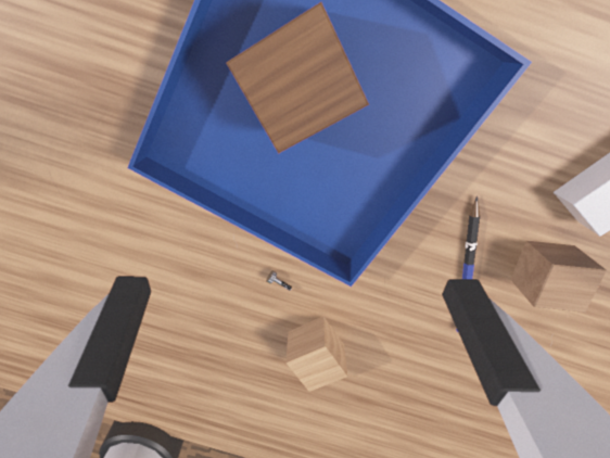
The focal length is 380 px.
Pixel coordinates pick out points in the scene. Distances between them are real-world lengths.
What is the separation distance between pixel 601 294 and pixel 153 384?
1.416 feet

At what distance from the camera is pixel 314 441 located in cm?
44.1

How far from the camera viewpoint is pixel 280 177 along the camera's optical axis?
29.9cm

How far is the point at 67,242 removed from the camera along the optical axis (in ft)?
1.084

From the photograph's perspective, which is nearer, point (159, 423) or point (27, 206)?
point (27, 206)

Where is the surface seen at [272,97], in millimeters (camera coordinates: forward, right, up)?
(215, -19, 76)

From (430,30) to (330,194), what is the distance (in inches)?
5.13

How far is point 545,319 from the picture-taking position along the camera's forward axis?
0.360 metres

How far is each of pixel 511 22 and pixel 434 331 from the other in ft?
0.836

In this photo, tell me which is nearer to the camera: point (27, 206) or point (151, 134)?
point (151, 134)

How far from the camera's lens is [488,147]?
291 mm

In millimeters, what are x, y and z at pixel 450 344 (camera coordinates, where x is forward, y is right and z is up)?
(375, 134, -107)

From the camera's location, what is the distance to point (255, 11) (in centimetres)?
24.7

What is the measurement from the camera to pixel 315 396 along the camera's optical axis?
41.0 centimetres

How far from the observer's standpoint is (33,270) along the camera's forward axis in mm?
344
